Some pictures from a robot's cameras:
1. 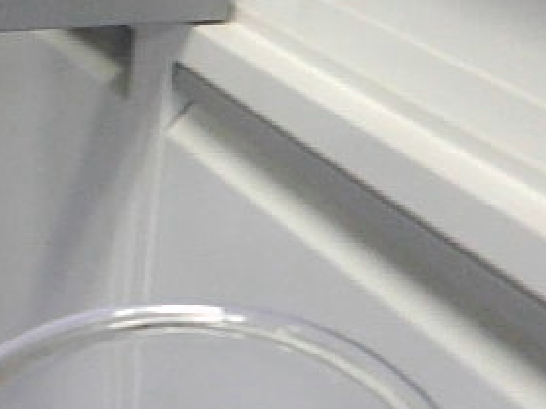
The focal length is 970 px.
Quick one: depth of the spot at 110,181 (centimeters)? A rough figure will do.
about 64 cm
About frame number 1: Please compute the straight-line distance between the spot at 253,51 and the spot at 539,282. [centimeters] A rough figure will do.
about 20 cm
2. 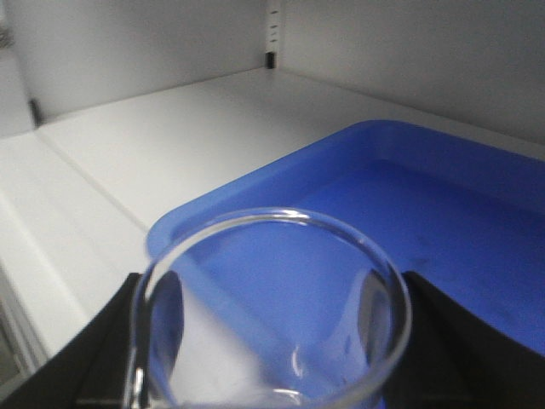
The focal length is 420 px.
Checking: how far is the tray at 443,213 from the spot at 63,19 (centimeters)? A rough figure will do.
about 43 cm
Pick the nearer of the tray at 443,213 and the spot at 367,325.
the spot at 367,325
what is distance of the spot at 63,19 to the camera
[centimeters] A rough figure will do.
about 45 cm
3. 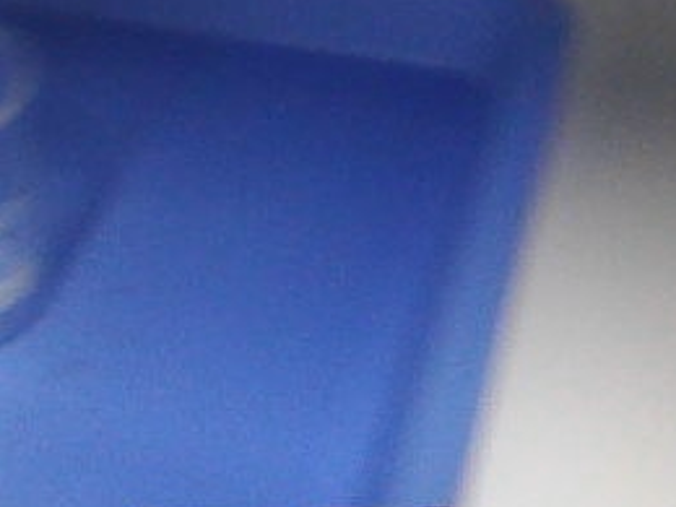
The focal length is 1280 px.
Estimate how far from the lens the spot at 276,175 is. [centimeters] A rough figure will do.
about 40 cm
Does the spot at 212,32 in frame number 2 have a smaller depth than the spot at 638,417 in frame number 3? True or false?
false
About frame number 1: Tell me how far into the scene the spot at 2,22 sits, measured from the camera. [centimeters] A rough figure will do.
about 46 cm
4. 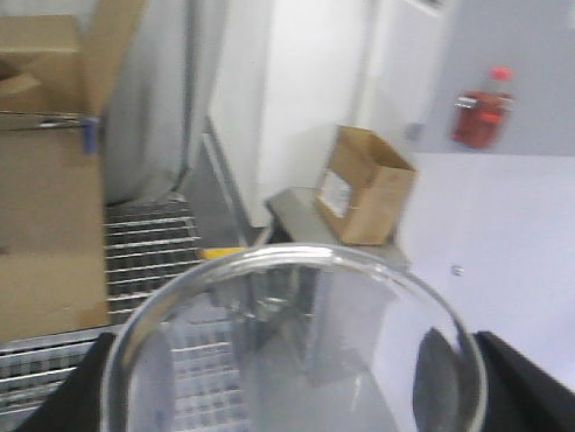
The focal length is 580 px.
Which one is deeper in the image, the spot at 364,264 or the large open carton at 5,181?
the large open carton at 5,181
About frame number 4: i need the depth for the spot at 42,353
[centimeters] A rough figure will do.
about 138 cm
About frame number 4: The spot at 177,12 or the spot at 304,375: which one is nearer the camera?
the spot at 304,375
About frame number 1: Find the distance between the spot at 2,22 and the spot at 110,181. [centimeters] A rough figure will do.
about 20 cm
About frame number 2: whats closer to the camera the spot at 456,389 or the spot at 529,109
the spot at 456,389
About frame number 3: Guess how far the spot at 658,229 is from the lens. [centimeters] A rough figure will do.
about 40 cm
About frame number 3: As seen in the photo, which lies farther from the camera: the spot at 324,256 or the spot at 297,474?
the spot at 324,256
